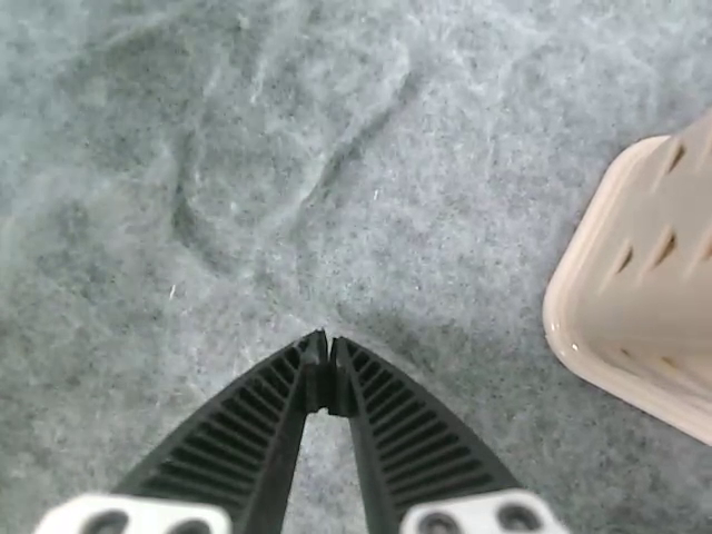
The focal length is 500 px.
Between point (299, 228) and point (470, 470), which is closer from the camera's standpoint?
point (470, 470)

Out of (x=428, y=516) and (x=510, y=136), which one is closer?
(x=428, y=516)

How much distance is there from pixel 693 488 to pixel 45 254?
0.622 feet

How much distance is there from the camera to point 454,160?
0.474ft

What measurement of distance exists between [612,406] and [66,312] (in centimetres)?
15.3

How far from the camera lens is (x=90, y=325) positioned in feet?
0.467

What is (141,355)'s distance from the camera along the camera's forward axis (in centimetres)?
14.1

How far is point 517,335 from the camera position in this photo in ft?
0.458

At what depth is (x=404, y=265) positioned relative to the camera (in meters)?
0.142

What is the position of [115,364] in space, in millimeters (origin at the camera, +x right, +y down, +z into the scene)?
(-65, 29, 141)

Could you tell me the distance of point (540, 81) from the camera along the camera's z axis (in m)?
0.145

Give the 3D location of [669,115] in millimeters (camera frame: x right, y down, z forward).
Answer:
(90, -41, 143)

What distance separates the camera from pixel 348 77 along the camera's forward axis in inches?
5.79

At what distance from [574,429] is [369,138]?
0.321 ft

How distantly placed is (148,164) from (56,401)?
71mm

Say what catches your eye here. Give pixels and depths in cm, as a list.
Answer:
- basket (629, 323): 10.3 cm

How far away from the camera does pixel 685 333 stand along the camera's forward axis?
0.273 ft

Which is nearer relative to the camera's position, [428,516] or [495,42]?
[428,516]
